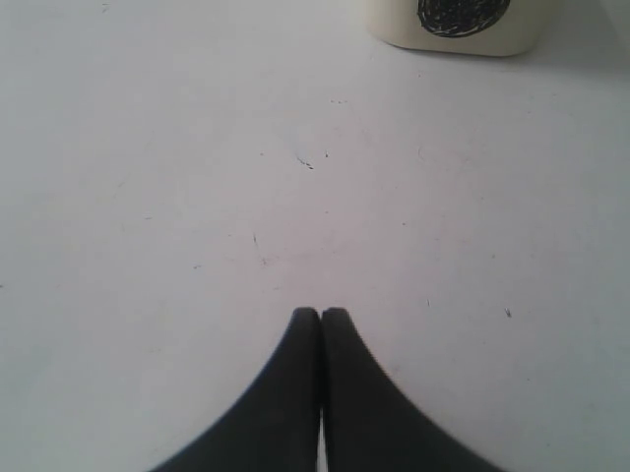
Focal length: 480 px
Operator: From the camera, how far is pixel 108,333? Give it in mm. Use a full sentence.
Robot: The depth of pixel 108,333 is 228mm.
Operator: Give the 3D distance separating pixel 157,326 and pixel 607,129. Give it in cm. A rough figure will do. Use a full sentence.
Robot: Pixel 157,326 and pixel 607,129 are 33cm apart.
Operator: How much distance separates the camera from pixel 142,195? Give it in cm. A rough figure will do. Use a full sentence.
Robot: In camera coordinates, pixel 142,195 has a depth of 29cm.
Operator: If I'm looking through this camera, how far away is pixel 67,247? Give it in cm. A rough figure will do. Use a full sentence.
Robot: Pixel 67,247 appears at a camera distance of 26cm.
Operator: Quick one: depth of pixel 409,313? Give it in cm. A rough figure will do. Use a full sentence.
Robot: The estimated depth of pixel 409,313 from the camera is 24cm.
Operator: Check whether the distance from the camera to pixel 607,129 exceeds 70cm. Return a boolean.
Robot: false
